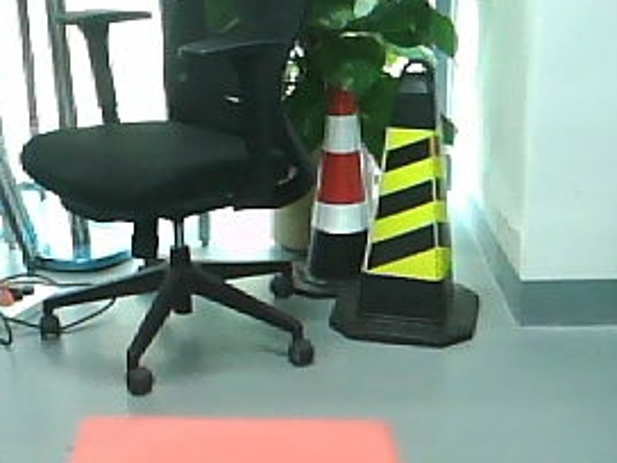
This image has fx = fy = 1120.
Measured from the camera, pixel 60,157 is 7.6 feet away.
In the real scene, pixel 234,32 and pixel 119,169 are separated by 1.5 feet, point to point.
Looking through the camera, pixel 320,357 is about 7.9 feet away.
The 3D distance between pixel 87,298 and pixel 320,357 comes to 1.8 feet.
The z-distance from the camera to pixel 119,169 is 7.3 feet.
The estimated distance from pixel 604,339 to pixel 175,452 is 8.1 feet.
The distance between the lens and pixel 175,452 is 0.3 feet.
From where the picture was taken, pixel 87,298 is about 8.2 feet away.
